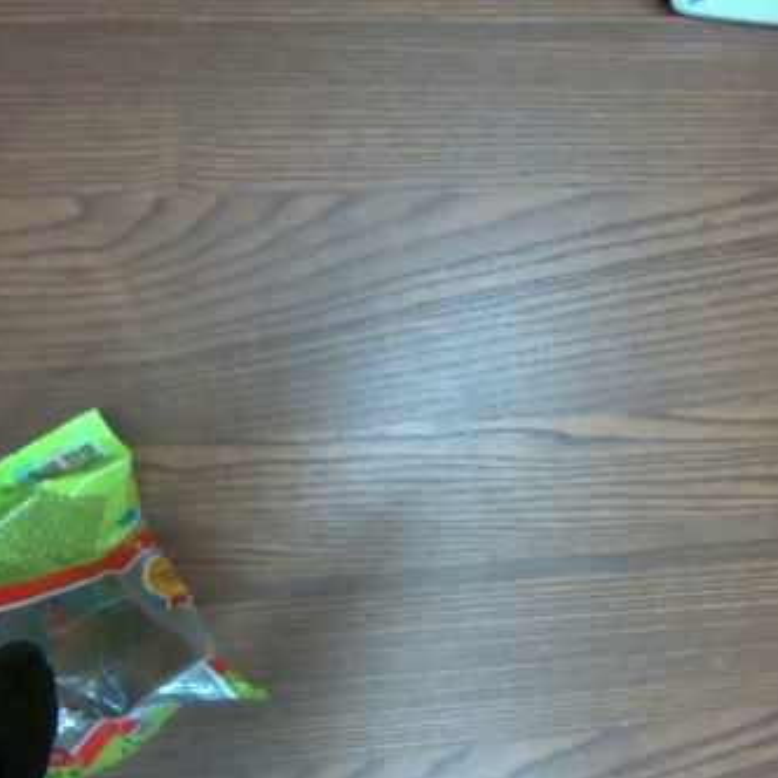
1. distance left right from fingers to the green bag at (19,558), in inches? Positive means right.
-6.8
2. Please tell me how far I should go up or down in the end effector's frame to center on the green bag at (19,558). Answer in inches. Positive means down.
4.5
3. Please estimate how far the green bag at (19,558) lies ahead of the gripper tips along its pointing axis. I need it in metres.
0.181
